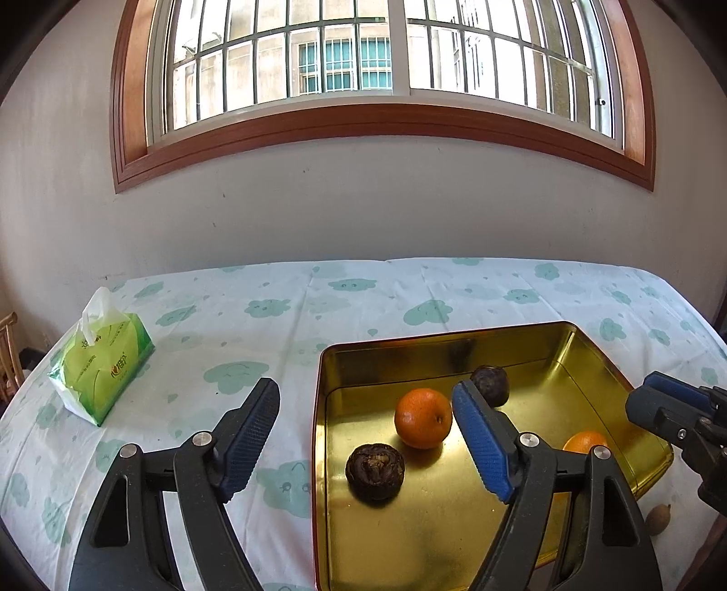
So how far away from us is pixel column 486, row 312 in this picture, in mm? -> 334 millimetres.
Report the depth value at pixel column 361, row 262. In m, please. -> 0.468 metres.
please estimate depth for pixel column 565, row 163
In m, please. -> 0.465 metres.
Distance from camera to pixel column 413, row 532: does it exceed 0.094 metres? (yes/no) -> Yes.
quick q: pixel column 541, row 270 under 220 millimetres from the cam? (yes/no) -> No.
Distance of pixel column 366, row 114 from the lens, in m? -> 0.446 metres.
